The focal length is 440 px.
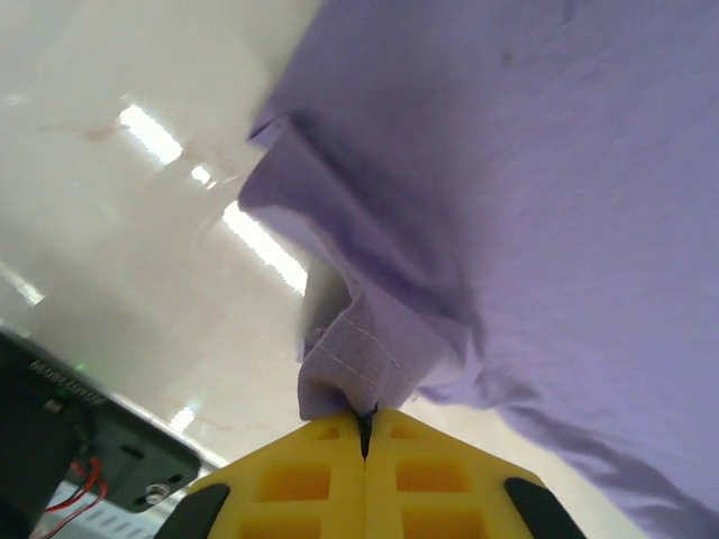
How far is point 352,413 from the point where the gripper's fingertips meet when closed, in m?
0.008

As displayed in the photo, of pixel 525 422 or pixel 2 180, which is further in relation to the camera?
pixel 525 422

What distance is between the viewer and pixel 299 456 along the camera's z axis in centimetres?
7.1

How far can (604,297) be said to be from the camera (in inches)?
8.99

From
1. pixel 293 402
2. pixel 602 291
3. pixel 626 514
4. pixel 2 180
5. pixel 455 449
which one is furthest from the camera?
pixel 626 514

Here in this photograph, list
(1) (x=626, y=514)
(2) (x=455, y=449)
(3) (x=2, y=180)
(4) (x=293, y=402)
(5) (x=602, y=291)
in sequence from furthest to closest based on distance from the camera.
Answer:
(1) (x=626, y=514) > (4) (x=293, y=402) > (5) (x=602, y=291) > (3) (x=2, y=180) > (2) (x=455, y=449)

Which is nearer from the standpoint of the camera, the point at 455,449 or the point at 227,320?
the point at 455,449

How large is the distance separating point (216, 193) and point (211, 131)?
2.7cm

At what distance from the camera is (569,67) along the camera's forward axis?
0.567 ft

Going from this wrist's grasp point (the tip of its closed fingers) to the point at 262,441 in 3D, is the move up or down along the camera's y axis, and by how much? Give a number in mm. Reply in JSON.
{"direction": "down", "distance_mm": 77}

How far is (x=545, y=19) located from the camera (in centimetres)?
16.5

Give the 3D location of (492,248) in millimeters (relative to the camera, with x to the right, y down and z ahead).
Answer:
(64, -10, 214)

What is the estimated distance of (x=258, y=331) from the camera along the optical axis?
23.9 centimetres

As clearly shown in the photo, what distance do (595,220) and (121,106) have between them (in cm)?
21.3

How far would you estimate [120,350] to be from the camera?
0.792 feet

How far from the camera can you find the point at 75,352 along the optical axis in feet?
0.789

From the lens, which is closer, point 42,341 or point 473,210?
point 473,210

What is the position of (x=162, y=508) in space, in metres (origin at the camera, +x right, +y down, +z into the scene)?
(-0.140, 0.169, 0.309)

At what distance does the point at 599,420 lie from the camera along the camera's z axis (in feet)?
0.937

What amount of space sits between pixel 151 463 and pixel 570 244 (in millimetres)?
282

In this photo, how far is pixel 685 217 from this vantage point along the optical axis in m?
0.207

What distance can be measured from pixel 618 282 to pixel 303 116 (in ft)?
0.572

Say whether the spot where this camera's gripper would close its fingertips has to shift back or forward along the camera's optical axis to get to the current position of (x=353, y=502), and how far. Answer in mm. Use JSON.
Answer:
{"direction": "back", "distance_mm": 34}

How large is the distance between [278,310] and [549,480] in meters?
0.242

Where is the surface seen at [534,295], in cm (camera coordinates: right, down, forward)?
(9.0, 1.4, 22.8)

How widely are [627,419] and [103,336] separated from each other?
12.72 inches

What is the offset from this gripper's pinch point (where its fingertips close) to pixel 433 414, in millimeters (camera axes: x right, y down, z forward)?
(44, 57, 184)
